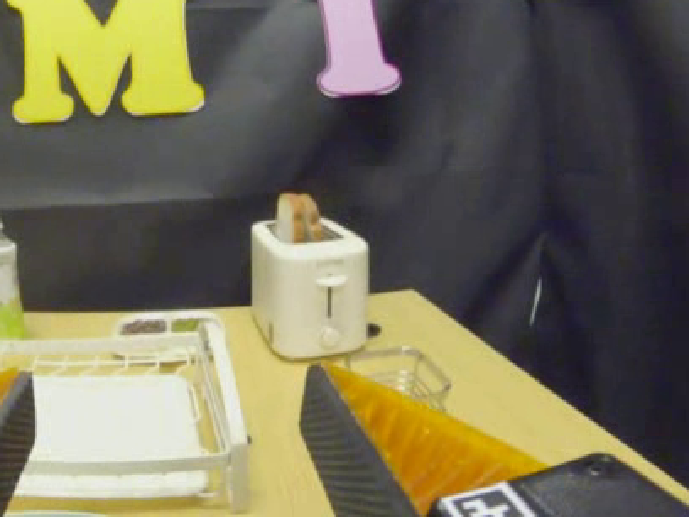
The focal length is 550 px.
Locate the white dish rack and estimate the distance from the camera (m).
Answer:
[115,419], 0.500 m

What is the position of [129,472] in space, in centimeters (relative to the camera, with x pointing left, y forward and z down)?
(13.7, 34.1, 18.2)

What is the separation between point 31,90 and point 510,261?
1.018m

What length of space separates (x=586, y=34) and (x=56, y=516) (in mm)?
1077

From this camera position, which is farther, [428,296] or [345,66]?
[428,296]

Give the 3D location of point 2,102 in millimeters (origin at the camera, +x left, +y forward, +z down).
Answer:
(594, 782, -307)

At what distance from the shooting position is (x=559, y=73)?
3.171 ft

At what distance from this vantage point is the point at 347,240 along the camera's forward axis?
2.274 ft

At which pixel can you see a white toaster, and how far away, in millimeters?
(311, 288), 665 millimeters

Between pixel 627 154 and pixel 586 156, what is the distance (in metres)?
0.115

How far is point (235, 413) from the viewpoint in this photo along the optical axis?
1.279ft

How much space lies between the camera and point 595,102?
889mm

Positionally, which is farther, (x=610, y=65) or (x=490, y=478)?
(x=610, y=65)

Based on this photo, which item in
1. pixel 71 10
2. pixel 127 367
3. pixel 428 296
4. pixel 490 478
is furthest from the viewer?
pixel 428 296

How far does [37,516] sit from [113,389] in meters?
0.264

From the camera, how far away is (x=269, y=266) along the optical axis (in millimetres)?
705

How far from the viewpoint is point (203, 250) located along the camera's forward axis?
37.56 inches

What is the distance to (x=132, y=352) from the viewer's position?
25.18 inches

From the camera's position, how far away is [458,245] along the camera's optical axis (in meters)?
1.092

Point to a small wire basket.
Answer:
(404, 372)
